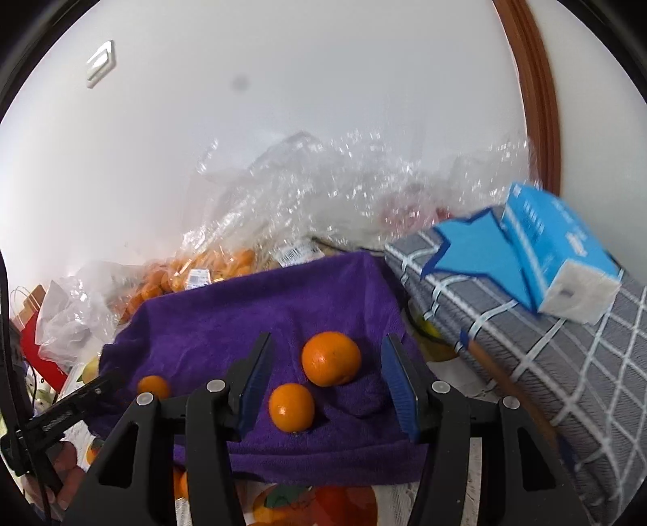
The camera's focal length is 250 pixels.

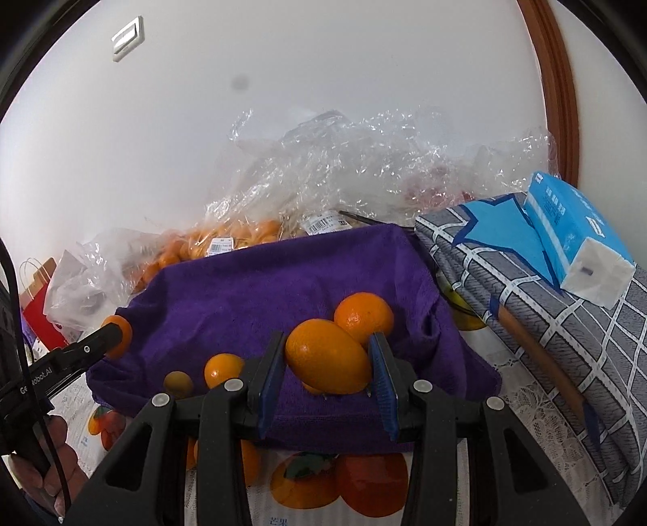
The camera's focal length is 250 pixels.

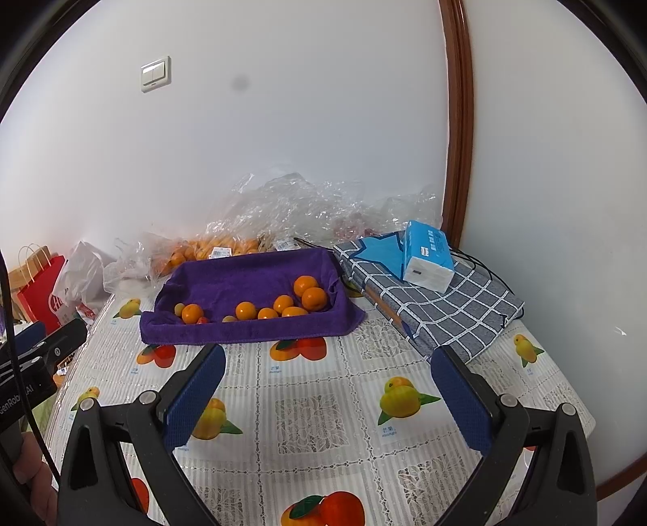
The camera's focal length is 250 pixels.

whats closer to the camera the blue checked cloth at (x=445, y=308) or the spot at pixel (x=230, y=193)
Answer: The blue checked cloth at (x=445, y=308).
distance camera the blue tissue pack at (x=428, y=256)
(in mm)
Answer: 411 mm.
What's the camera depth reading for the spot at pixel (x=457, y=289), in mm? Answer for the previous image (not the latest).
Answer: 198 mm.
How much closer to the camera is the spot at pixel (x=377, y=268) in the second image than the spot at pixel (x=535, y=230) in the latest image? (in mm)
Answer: 162 mm.
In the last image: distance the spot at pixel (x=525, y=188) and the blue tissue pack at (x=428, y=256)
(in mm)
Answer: 319 mm.
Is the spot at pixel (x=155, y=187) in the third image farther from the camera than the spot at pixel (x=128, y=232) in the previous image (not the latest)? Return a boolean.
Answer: True
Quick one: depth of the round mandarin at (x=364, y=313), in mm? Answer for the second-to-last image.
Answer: 166 mm.
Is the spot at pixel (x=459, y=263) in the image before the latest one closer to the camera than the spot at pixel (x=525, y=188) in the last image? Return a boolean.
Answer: True
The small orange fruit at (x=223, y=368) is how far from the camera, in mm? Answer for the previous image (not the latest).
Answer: 157 mm.
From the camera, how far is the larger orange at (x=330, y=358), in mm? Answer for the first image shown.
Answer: 163 mm.
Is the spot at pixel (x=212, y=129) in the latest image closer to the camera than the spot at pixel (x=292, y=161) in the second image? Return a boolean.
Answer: False
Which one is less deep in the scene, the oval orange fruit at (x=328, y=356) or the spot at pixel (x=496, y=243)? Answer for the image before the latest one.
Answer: The oval orange fruit at (x=328, y=356).
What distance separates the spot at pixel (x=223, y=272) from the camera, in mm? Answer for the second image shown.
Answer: 296 mm.
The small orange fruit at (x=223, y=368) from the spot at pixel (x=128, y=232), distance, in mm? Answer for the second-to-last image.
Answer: 320 mm.
